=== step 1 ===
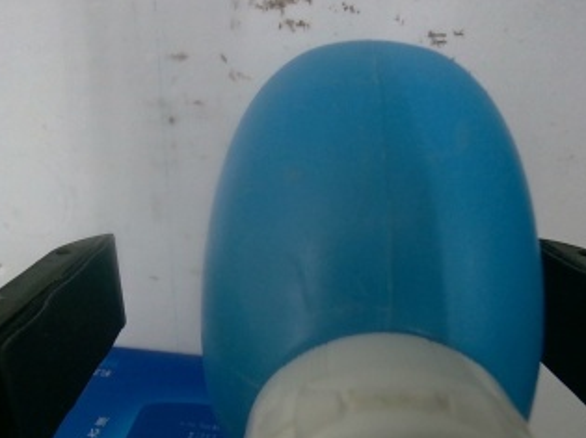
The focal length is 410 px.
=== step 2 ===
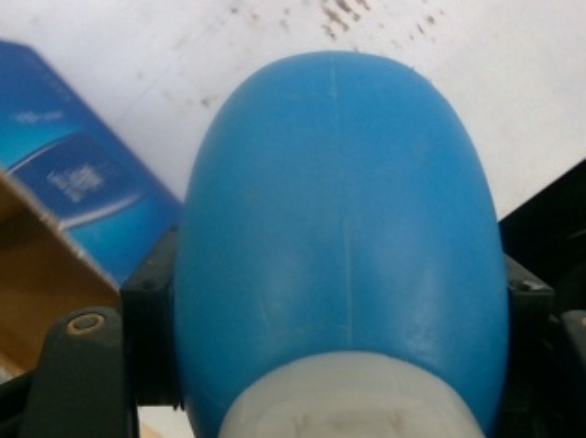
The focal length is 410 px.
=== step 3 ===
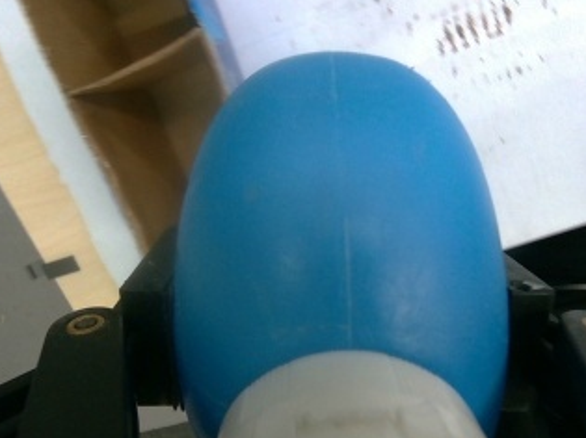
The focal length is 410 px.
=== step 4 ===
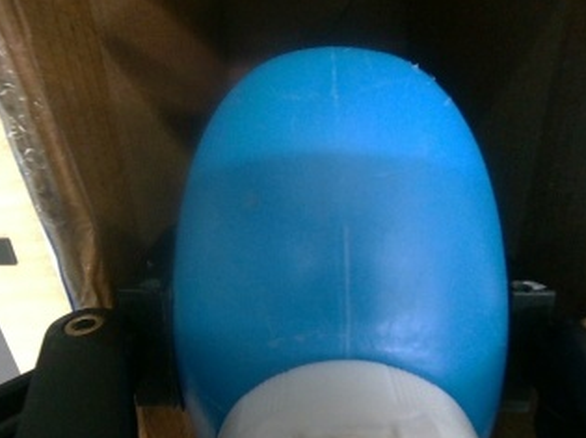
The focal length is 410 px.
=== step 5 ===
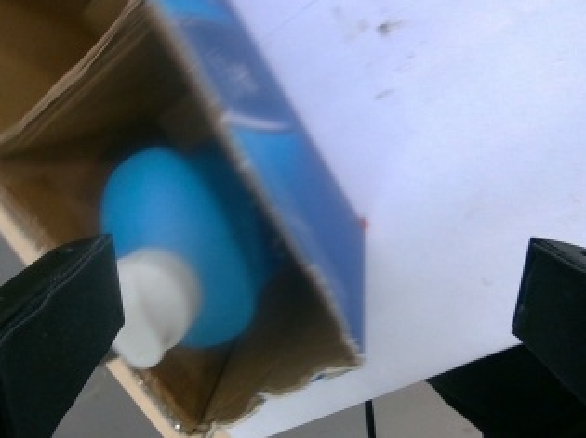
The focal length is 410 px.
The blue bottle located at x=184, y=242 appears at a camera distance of 14.3 centimeters.
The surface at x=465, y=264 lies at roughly 30.7 centimeters from the camera.
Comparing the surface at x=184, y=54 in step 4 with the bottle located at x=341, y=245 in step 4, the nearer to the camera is the bottle located at x=341, y=245 in step 4.
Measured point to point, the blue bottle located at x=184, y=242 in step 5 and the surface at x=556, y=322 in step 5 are 11.0 centimeters apart.
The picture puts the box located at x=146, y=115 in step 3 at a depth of 36.7 centimeters.
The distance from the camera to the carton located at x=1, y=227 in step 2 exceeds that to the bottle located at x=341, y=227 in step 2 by 22.6 centimeters.
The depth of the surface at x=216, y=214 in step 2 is 7.1 centimeters.
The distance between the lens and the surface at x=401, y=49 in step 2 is 33.5 centimeters.
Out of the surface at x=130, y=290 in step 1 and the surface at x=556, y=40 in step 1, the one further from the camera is the surface at x=130, y=290 in step 1.
